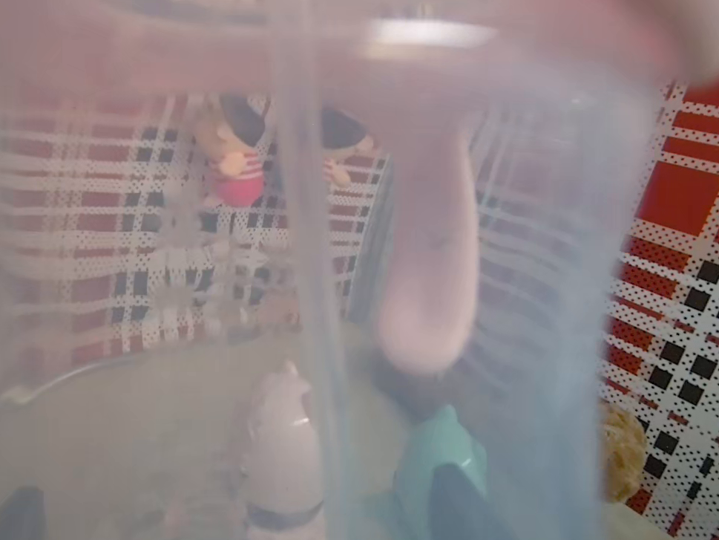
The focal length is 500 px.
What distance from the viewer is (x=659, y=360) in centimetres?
75.6

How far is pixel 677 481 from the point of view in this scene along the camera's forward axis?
751 mm

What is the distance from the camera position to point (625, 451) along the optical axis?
1.876 ft

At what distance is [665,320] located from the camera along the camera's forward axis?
749mm

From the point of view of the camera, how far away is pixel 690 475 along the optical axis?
74.3cm
